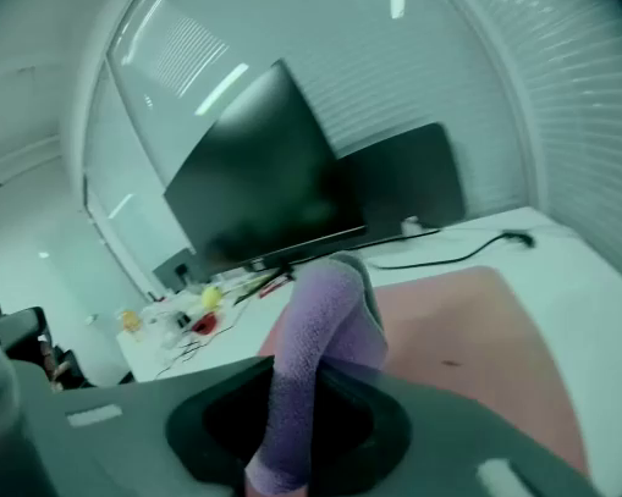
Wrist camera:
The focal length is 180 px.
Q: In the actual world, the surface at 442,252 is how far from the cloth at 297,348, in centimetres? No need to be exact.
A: approx. 43 centimeters
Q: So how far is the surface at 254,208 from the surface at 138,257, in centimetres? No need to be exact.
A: approx. 182 centimeters
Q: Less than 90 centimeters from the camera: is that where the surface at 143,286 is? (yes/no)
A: no
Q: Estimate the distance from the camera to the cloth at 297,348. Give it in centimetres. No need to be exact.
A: approx. 8 centimeters
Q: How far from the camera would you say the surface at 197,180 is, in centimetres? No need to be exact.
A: approx. 48 centimeters
